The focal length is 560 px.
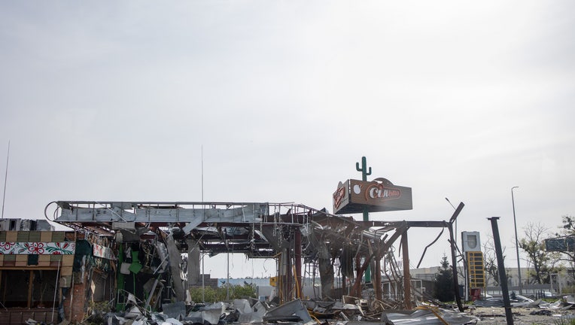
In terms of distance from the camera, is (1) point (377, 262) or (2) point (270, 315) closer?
(2) point (270, 315)

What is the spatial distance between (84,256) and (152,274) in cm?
539

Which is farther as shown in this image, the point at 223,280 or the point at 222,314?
the point at 223,280

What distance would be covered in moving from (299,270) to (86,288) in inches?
348

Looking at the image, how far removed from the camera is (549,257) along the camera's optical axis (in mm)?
62562

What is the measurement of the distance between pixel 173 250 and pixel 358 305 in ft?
26.2

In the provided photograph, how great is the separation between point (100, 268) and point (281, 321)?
807cm

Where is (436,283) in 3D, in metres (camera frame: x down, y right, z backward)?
(9.58, 11.85, -44.38)

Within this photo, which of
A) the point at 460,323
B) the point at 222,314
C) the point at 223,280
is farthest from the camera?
the point at 223,280

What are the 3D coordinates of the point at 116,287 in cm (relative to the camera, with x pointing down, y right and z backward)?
(574, -784, -2562)

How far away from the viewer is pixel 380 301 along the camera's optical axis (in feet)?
77.4

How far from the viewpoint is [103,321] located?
70.4 feet

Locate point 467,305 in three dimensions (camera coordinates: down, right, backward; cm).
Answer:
(817, 1032, -3203)

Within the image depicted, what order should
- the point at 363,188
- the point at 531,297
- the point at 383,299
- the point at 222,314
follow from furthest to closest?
the point at 531,297
the point at 363,188
the point at 383,299
the point at 222,314

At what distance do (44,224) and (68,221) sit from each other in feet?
3.22

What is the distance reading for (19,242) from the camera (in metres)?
21.0

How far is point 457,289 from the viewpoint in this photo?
23156 mm

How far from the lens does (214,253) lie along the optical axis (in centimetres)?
3369

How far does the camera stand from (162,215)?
78.6ft

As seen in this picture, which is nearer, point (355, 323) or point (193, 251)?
point (355, 323)

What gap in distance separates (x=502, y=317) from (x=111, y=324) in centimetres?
1489

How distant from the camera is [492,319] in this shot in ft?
69.3

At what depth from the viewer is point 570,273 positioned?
63.2m
